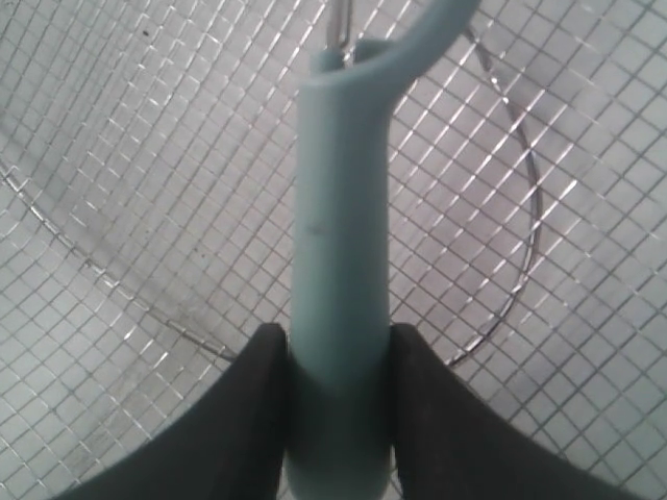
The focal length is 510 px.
Q: How distant is the spot at <501, 367> from the spot at <516, 404>? Measure in inches. Reply in plain English.
A: The actual distance between the spot at <516, 404> and the spot at <501, 367> is close to 0.5 inches.
Q: Do you think the spot at <516, 404> or the spot at <113, 240> is closer to the camera? Reply in plain English.
A: Looking at the spot at <516, 404> and the spot at <113, 240>, what sits nearer the lens is the spot at <516, 404>.
Q: Determine whether the spot at <495, 339> is positioned at a distance of less than 8.3 inches from the camera.
A: yes
Q: How much farther away does the spot at <501, 367> sit than the spot at <249, 466>? Measure in inches. Reply in plain English.
A: The spot at <501, 367> is farther from the camera than the spot at <249, 466> by 2.4 inches.
Q: i need the depth for the spot at <570, 154>
Measure in inches. Reply in plain English.
A: The estimated depth of the spot at <570, 154> from the camera is 4.7 inches.
Q: Estimate the camera's range to the spot at <547, 264>. Measure in inches. Reply in plain English.
A: The range from the camera to the spot at <547, 264> is 4.9 inches.
